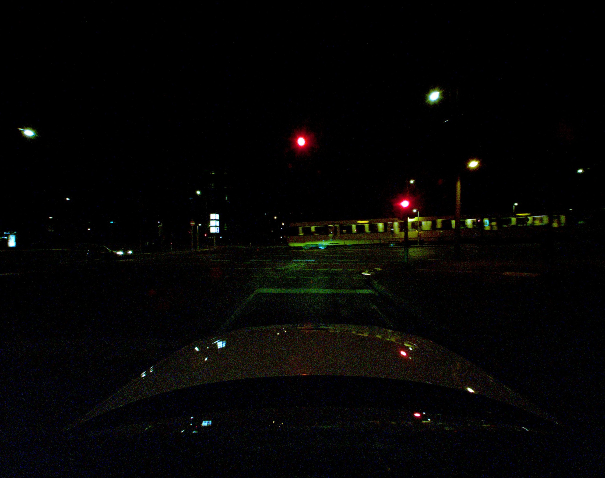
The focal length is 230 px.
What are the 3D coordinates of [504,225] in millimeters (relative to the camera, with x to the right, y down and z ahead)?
(24329, -1511, 27876)

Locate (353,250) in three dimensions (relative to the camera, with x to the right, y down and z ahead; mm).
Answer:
(4842, 1296, 23673)

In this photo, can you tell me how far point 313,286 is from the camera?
279 inches

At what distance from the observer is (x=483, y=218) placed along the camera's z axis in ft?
87.3

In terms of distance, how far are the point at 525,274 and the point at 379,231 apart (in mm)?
20734

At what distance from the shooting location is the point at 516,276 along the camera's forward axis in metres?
7.35

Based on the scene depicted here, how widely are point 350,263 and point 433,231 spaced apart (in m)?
18.3

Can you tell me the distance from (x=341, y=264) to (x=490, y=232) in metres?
23.9

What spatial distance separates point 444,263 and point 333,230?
17.3 metres

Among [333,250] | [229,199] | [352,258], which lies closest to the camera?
[352,258]

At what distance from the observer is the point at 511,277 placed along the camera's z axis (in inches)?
282

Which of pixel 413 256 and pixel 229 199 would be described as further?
pixel 229 199

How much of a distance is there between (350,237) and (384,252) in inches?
300

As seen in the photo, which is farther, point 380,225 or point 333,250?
point 380,225

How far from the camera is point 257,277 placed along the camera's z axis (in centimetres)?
893

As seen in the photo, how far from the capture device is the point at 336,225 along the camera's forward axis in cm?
2811

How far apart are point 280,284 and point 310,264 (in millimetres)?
5950

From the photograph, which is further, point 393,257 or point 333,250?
point 333,250

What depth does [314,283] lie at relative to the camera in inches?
296

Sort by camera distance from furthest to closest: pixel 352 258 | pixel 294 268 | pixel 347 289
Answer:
pixel 352 258, pixel 294 268, pixel 347 289

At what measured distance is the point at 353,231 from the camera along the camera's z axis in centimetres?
2793

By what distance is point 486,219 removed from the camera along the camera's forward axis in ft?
87.2

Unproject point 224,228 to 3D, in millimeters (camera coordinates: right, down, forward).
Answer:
(-22621, -2535, 62104)
